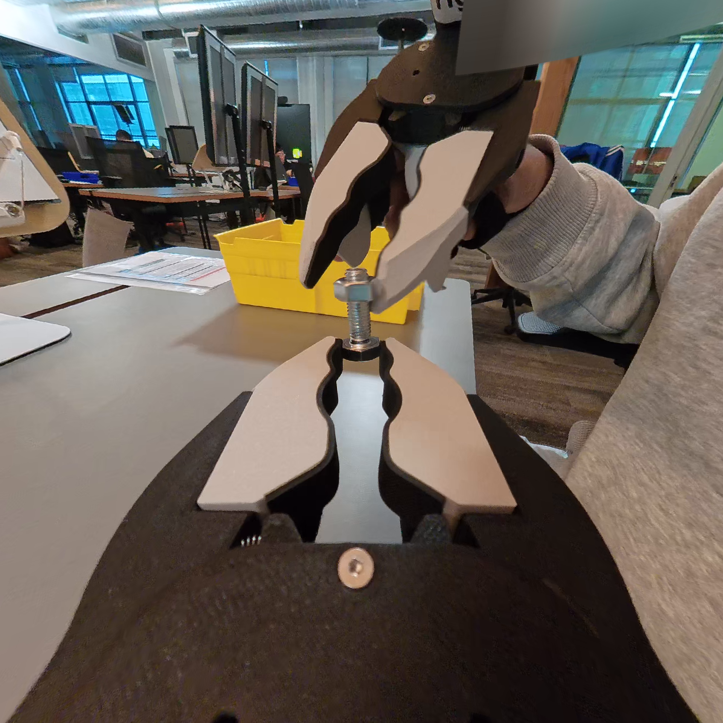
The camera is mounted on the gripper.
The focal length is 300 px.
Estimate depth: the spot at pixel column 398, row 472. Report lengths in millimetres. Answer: Approximately 70 millimetres.
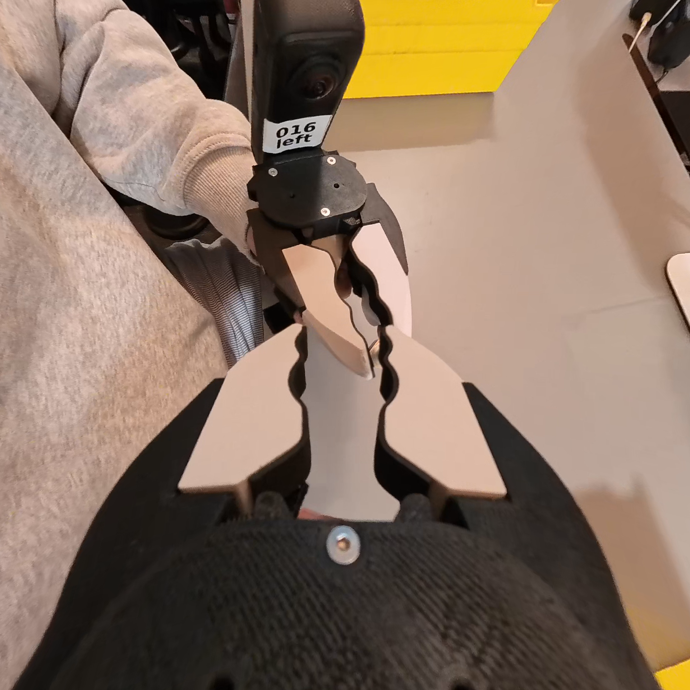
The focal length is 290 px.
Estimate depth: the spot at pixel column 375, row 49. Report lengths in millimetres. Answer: Approximately 319 millimetres.
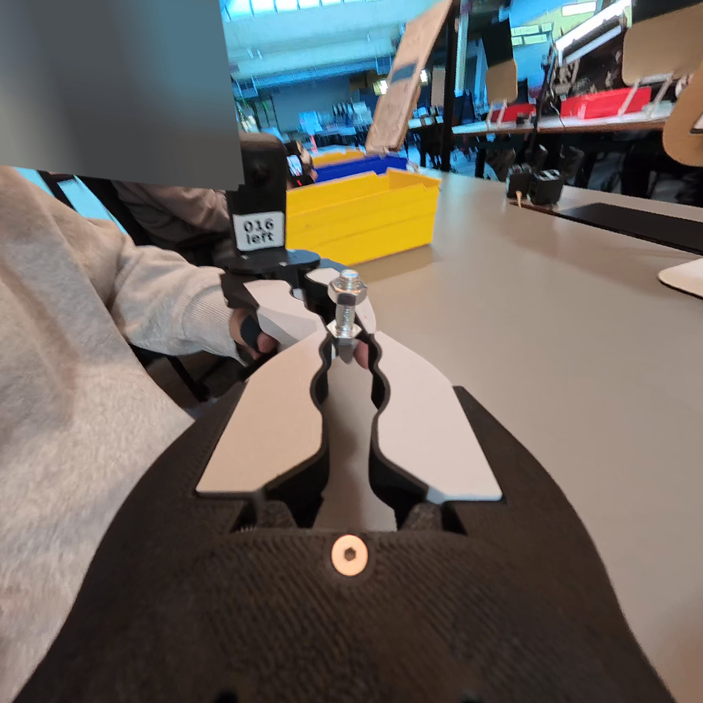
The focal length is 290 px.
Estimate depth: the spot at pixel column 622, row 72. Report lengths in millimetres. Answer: Approximately 1526 millimetres.
